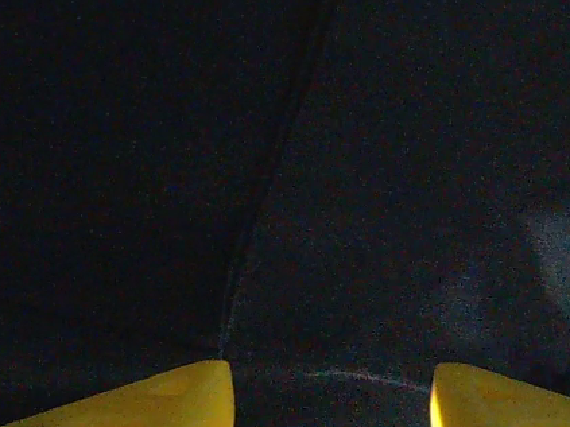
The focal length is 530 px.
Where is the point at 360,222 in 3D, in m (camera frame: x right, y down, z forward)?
(0.015, 0.002, 0.106)

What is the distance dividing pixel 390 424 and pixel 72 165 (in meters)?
0.12

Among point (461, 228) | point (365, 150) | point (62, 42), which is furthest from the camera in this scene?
point (461, 228)

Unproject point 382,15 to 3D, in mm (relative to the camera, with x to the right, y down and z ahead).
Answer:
(16, -32, 82)

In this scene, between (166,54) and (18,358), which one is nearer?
(166,54)

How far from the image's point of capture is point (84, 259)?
0.299 feet

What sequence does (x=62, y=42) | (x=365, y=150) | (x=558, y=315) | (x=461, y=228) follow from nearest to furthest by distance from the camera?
1. (x=62, y=42)
2. (x=365, y=150)
3. (x=461, y=228)
4. (x=558, y=315)

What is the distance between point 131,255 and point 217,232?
1.5 centimetres

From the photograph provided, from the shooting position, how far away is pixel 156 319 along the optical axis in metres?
0.10

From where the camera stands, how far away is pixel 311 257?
0.351 ft

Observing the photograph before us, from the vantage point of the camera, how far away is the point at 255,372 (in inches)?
4.79

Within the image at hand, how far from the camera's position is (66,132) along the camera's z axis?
0.256 feet

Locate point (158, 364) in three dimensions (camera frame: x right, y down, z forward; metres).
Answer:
(-0.026, 0.031, 0.110)

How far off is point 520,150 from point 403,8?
4.6 centimetres

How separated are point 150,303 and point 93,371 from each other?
19 mm

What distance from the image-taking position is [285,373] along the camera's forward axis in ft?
0.41

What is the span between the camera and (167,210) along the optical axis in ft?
0.30

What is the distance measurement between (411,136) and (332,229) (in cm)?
2.4

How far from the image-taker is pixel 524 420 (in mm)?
68

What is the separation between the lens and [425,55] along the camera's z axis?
88 millimetres

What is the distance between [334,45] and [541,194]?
6.8 centimetres

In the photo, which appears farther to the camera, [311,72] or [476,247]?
[476,247]
